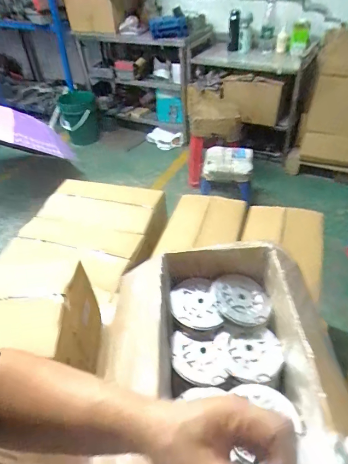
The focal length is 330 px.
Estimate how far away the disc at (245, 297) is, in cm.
75.9
